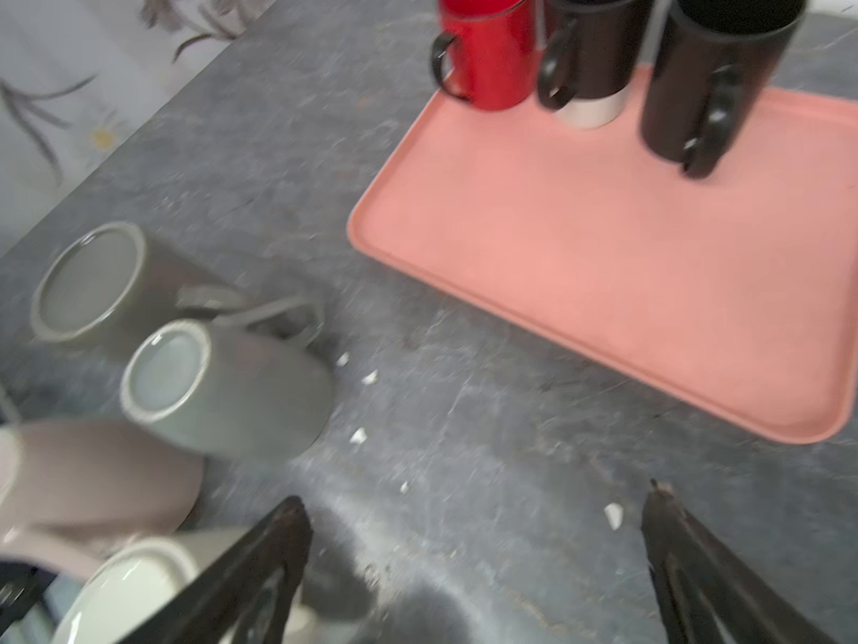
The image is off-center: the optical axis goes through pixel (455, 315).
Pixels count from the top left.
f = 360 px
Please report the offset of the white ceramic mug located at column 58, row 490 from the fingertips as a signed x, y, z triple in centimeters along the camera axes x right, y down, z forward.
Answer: (-23.1, 4.4, 10.8)
